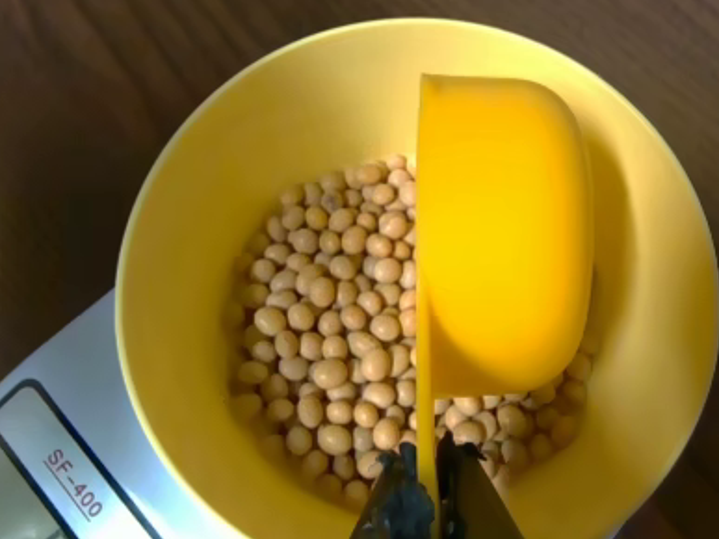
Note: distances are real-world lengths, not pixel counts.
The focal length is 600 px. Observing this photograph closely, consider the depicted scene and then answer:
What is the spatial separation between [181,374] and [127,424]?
0.194 ft

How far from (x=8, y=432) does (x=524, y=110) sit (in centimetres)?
16.9

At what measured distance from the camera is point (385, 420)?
0.138m

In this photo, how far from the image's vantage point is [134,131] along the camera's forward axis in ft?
0.769

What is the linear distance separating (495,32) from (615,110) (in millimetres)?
32

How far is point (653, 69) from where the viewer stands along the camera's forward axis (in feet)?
0.746

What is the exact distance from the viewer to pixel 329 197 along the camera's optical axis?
163 mm

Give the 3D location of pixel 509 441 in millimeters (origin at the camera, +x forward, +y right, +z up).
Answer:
(141, 36, -41)

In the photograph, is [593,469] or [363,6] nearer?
[593,469]

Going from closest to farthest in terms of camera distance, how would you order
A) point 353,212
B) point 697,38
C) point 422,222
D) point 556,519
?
point 422,222, point 556,519, point 353,212, point 697,38

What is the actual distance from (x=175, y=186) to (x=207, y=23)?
0.139 meters

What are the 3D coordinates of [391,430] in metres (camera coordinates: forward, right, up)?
(0.138, 0.008, -0.037)

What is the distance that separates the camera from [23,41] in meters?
0.252

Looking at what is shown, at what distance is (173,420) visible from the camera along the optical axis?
0.393ft

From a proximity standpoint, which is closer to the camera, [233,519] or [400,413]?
[233,519]

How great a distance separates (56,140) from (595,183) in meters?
0.195

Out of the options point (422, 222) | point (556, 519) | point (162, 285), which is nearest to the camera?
point (422, 222)

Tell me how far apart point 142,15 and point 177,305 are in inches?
6.53

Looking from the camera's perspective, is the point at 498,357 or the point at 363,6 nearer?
the point at 498,357

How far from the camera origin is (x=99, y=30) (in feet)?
0.824

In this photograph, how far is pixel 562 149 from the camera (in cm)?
9.3

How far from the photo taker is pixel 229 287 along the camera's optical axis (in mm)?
153

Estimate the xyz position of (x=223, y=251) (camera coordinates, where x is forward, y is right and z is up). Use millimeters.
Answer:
(152, -33, 4)
